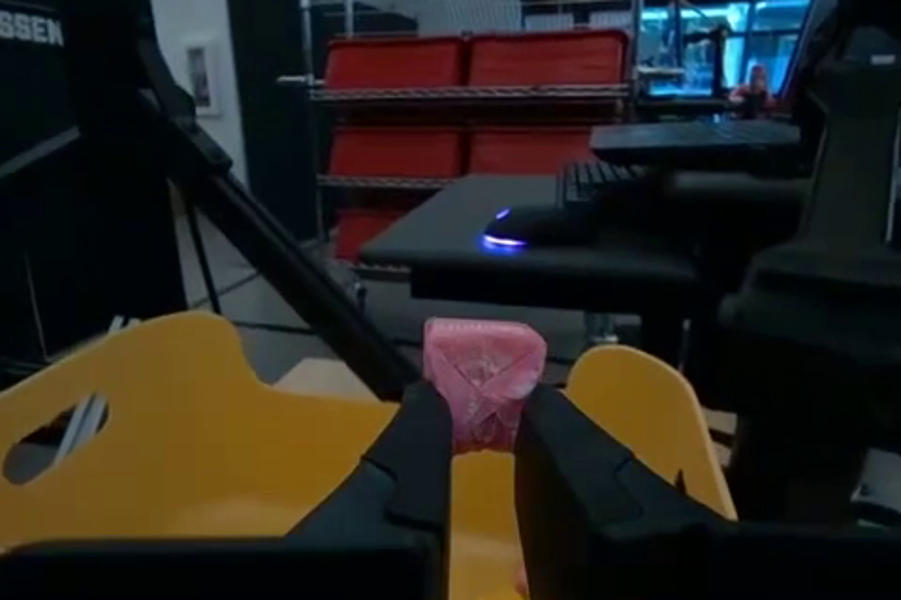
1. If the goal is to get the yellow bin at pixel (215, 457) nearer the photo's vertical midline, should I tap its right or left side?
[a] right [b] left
b
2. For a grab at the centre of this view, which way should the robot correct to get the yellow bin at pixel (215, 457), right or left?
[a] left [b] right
a
